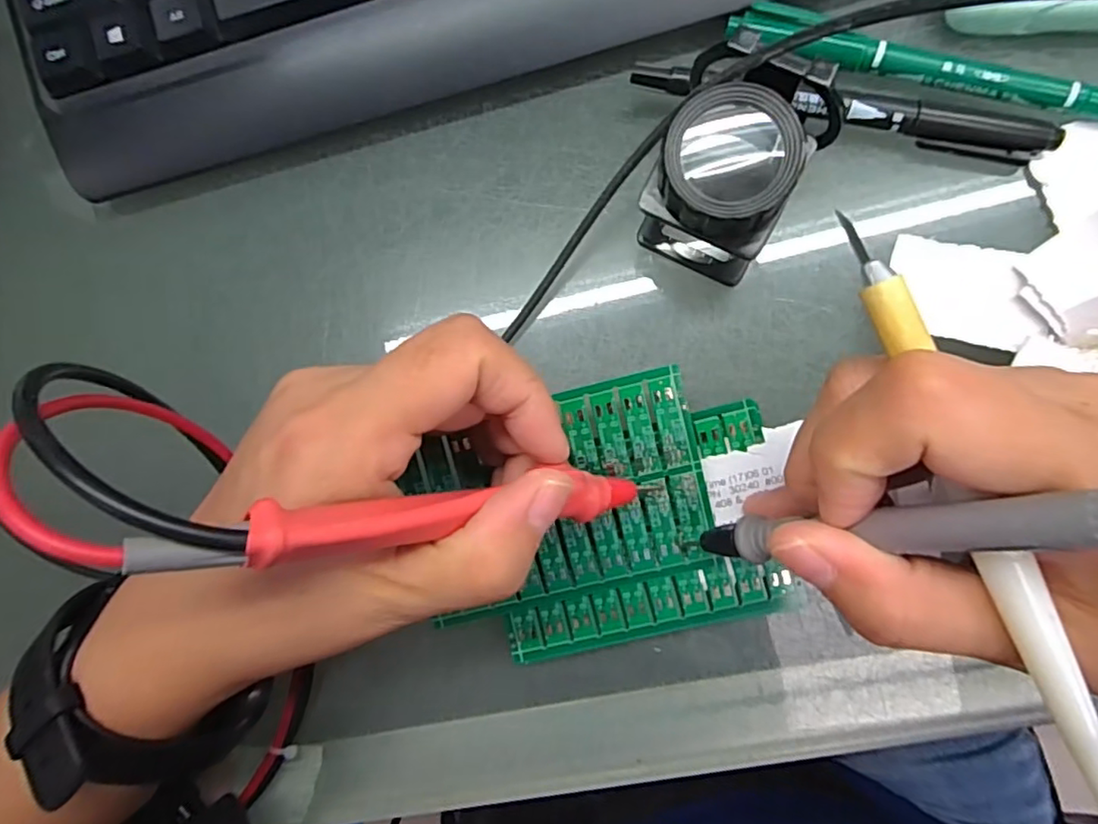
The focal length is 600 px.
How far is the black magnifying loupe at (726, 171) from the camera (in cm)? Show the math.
Opposite edges: (767, 87), (678, 263)
Real span ≈ 6.2 cm
Span in the image = sqrt((767 - 678)^2 + (263 - 87)^2) = 197 px
Distance = focal length * real span / span in the image = 600 * 6.2 / 197 = 18.9 cm
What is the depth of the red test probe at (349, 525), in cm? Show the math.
Opposite edges: (121, 549), (639, 491)
Real span ≈ 13.0 cm
Span in the image = sqrt((639 - 121)^2 + (549 - 491)^2) = 521 px
Distance = focal length * real span / span in the image = 600 * 13.0 / 521 = 15.0 cm
